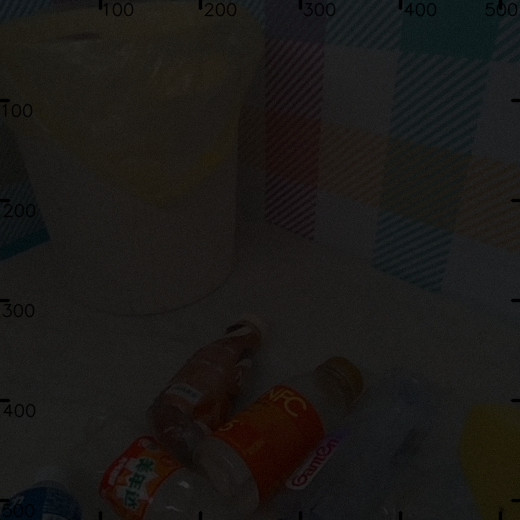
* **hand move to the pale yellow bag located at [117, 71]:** left: 69 millimeters; up: 21 millimeters; forward: 348 millimeters
